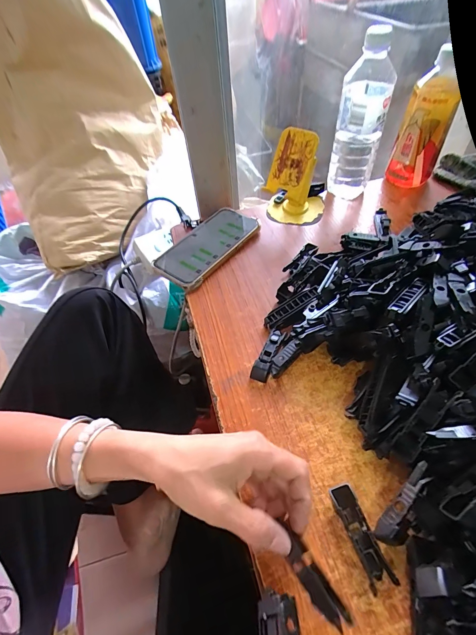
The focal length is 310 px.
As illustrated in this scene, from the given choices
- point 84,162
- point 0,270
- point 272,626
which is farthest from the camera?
point 0,270

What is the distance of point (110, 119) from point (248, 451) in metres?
0.685

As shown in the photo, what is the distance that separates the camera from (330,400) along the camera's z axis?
0.318m

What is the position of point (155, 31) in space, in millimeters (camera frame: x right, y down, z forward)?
(-368, -1276, 1403)

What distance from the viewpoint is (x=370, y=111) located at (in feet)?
1.436

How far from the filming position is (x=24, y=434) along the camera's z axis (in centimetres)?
26.3

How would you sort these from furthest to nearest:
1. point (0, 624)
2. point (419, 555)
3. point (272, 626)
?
point (0, 624) > point (419, 555) > point (272, 626)

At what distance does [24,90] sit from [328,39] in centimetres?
51.8

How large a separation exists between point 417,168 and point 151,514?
674 millimetres

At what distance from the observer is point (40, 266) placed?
0.703 meters

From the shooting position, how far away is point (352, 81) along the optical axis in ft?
1.483

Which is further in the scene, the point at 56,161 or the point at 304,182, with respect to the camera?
the point at 56,161

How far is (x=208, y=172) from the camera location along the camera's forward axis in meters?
0.506

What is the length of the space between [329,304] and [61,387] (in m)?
0.319

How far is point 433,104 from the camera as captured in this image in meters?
0.460

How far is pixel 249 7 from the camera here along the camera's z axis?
484mm

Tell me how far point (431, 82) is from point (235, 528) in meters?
0.621

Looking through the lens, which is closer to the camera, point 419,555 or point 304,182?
point 419,555

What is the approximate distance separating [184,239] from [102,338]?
0.198 metres

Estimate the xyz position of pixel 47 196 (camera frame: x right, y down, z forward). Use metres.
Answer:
(-0.388, -0.247, 0.641)

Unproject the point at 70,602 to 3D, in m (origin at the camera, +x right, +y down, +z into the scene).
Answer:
(-0.240, 0.408, 0.451)

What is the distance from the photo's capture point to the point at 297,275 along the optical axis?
0.394 m

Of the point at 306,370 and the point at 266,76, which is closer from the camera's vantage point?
the point at 306,370
